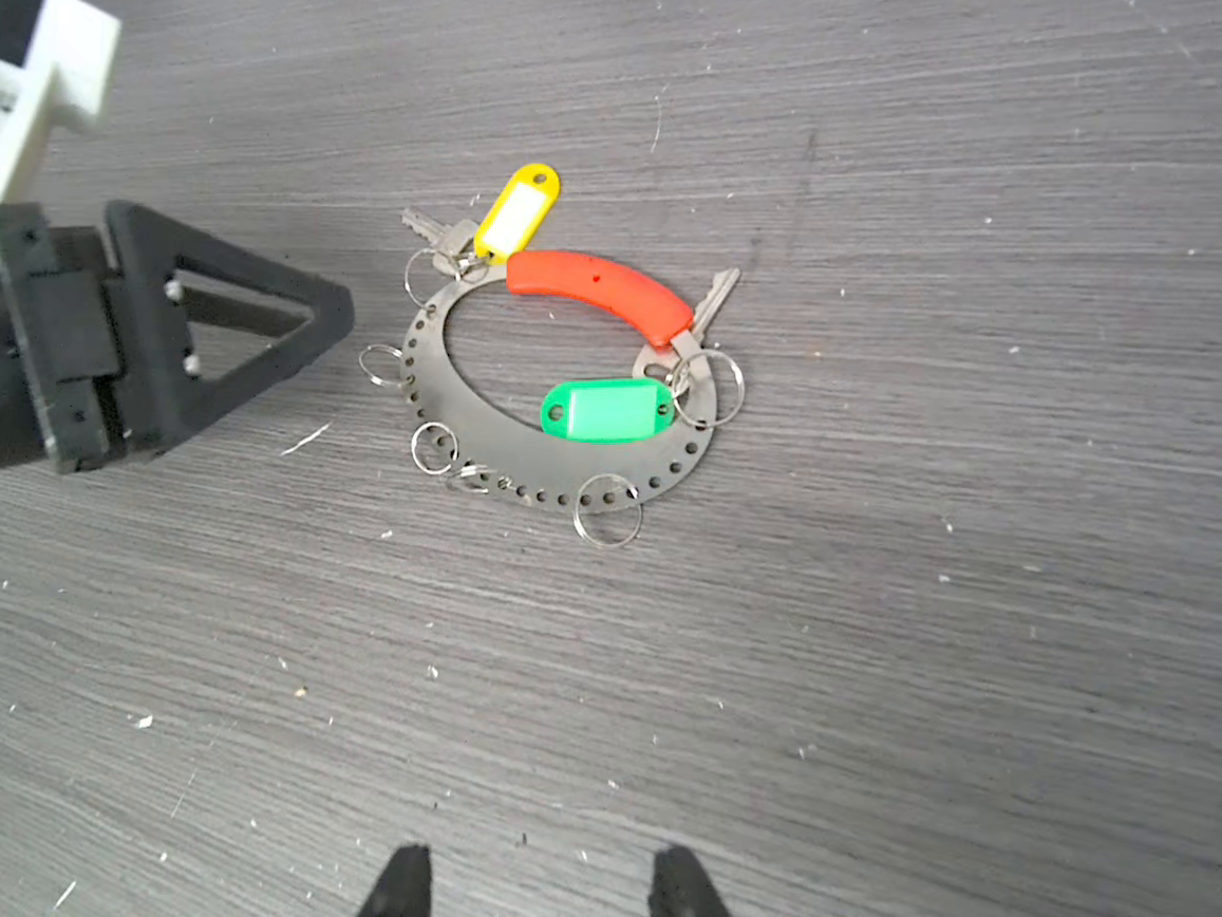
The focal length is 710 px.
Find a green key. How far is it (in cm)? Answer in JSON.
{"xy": [594, 408], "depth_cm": 25.3}
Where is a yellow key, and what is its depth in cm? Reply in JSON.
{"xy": [523, 206], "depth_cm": 30.1}
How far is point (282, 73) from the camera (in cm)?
41.1
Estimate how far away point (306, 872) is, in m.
0.227
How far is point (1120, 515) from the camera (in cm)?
19.1
